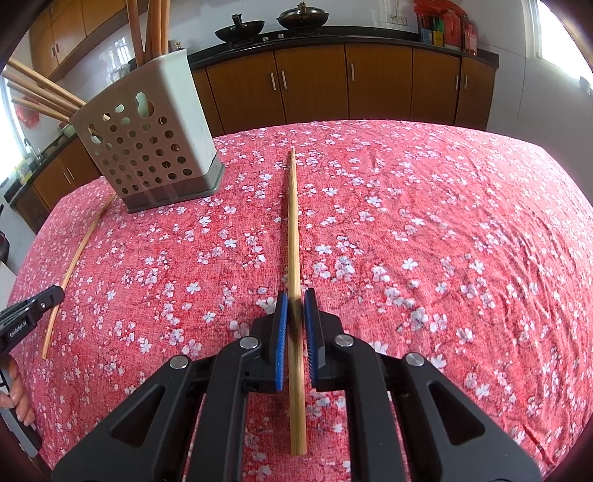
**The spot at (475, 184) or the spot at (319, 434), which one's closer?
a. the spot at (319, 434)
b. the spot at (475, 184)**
a

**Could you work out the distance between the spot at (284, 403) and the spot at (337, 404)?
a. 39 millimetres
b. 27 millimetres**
b

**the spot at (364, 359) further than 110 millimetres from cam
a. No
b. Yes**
a

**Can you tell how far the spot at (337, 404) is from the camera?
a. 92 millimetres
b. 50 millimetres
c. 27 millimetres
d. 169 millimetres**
a

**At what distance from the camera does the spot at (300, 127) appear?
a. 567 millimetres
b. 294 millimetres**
b

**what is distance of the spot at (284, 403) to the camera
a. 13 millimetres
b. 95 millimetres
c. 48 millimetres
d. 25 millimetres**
b

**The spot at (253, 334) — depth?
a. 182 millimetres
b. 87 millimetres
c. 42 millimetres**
b

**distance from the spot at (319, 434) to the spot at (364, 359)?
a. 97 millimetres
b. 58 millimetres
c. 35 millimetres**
b

